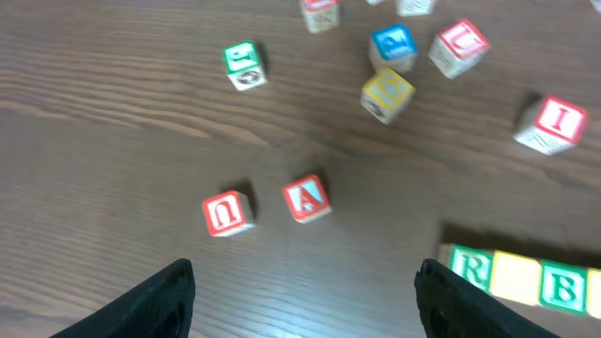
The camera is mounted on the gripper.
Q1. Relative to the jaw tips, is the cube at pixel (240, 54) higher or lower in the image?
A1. higher

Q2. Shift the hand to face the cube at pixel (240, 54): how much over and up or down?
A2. 5.7 centimeters to the left, then 4.4 centimeters up

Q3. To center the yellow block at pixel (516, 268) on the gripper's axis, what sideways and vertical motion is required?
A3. 15.3 centimeters to the right, then 8.6 centimeters down

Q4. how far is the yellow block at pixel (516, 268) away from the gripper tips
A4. 19.8 centimeters

